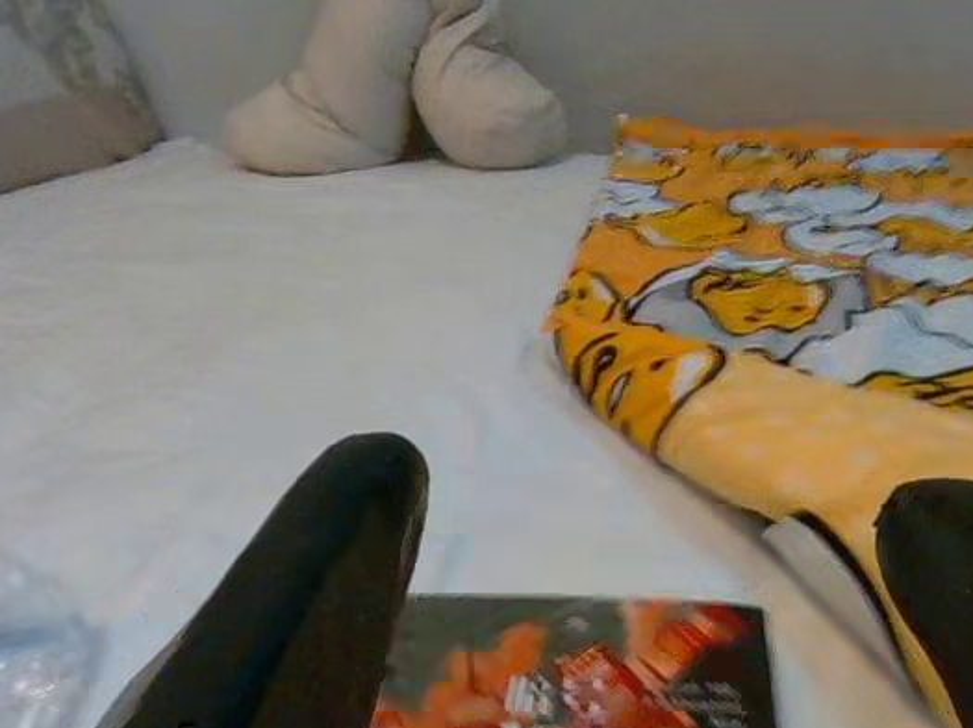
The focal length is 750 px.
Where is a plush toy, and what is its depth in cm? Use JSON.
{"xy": [336, 115], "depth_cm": 99.1}
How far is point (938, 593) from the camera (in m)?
0.090
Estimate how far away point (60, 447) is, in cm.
42.0
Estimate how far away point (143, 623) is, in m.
0.293
